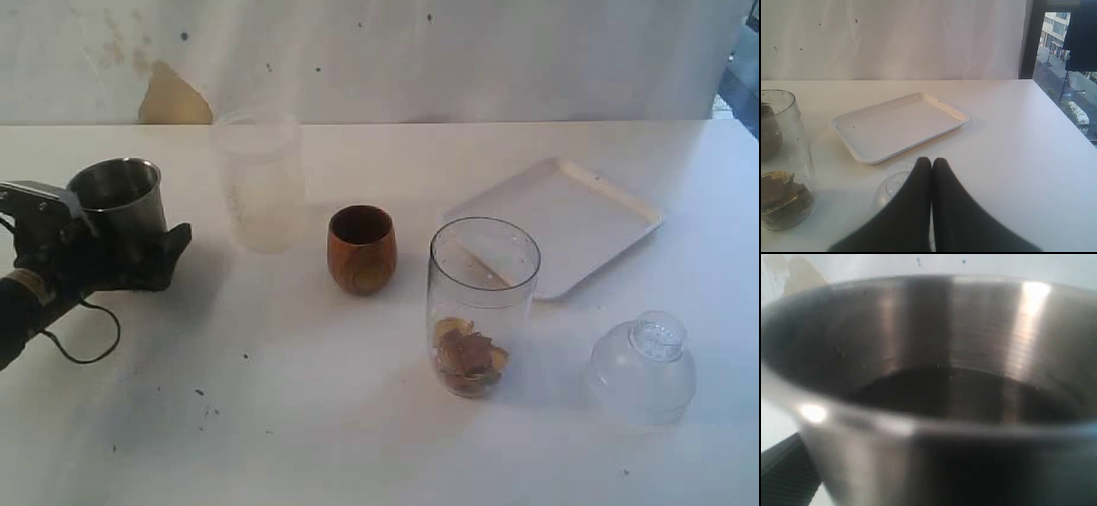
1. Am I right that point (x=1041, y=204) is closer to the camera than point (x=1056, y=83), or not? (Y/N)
Y
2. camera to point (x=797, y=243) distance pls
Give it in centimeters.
29.7 cm
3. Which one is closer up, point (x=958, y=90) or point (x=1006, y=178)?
point (x=1006, y=178)
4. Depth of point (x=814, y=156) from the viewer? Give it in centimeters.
43.7 cm
